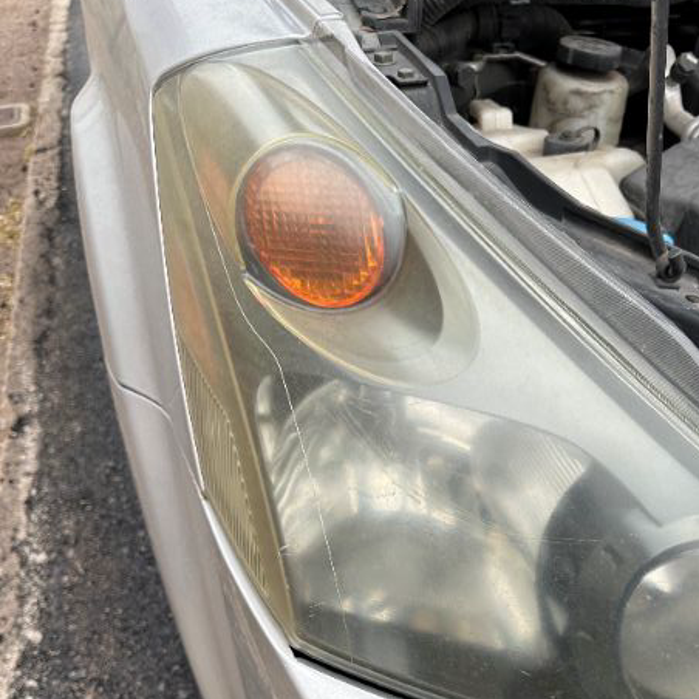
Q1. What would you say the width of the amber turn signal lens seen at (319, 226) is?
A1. 4.2 in

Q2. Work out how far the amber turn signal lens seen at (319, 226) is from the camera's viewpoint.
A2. 37.2 in

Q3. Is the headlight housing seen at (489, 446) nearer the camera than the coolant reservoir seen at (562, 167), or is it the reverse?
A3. The headlight housing

